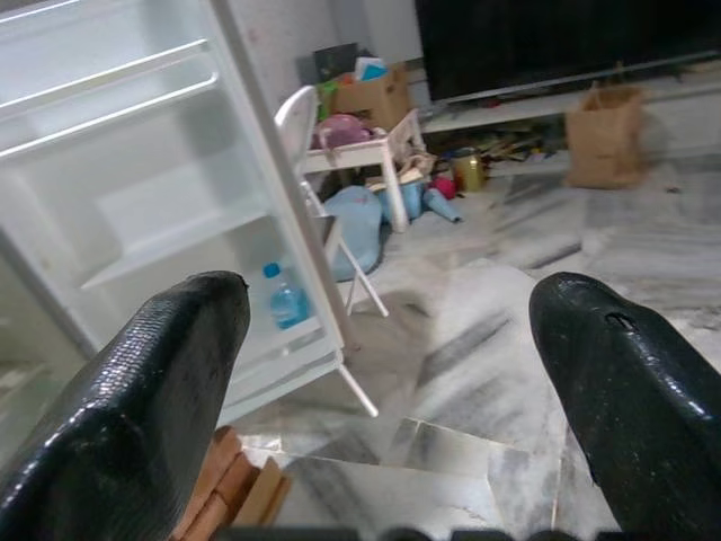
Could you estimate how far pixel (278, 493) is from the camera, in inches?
around 40.2 in
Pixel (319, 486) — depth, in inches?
around 40.3 in
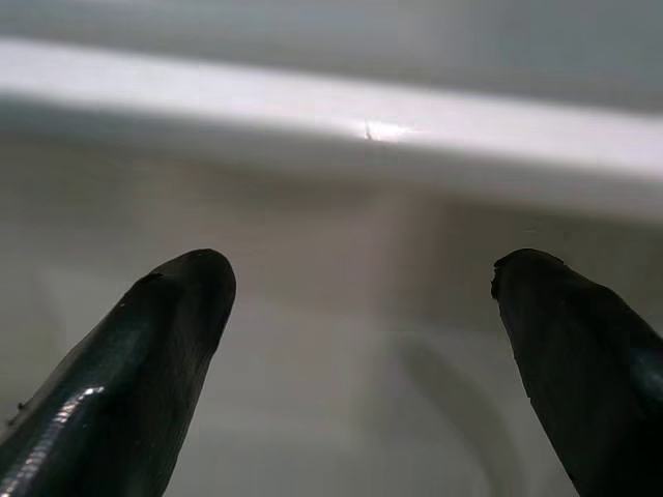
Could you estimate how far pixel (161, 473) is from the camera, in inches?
around 2.6 in
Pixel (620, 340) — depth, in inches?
around 2.4 in
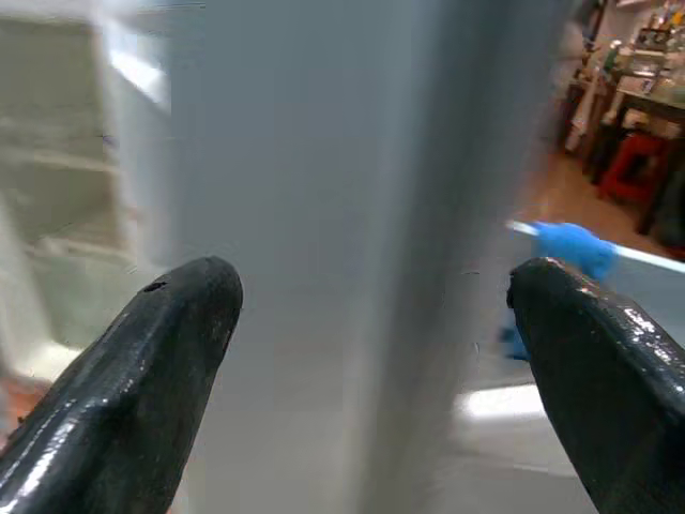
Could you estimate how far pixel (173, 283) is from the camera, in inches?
around 3.2 in
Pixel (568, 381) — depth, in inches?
around 3.2 in
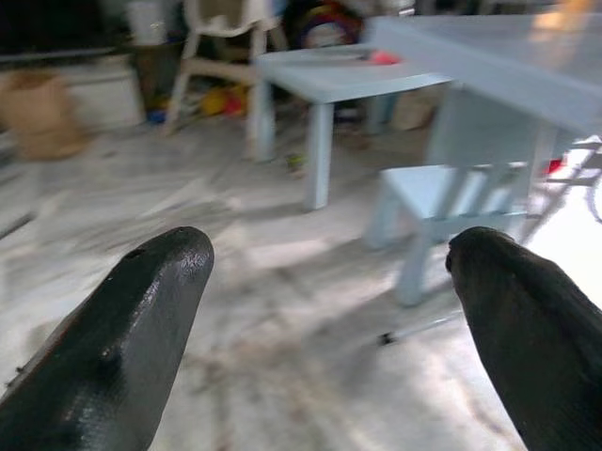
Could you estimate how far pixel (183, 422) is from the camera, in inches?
around 32.5 in
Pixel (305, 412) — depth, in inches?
around 33.2 in
